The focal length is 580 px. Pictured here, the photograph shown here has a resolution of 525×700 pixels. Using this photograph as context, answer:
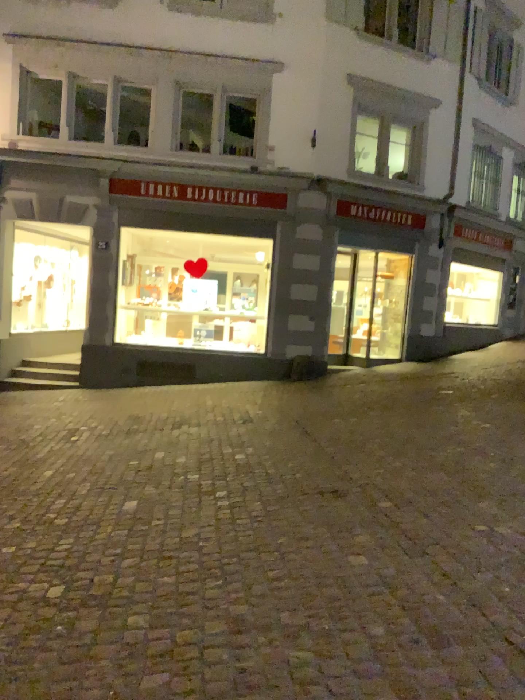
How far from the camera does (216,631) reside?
2344 millimetres

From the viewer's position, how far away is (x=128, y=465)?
4.82m

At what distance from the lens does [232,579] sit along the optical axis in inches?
110

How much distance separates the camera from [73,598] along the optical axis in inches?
106

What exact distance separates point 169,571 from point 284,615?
0.72 meters

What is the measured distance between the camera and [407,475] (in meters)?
4.37

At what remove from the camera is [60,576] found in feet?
9.54

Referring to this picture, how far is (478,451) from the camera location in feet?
16.3

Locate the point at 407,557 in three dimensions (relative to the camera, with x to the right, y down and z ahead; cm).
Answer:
(74, 109, 294)

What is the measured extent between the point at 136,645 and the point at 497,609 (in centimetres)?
147

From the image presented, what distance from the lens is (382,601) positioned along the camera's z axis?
2.52 metres

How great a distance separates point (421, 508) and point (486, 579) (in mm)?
978

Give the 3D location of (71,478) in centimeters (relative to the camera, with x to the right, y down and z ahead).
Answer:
(-147, 105, 450)

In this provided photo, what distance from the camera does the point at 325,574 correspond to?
281 centimetres

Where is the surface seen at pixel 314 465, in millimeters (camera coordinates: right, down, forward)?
(434, 1003, 4766)
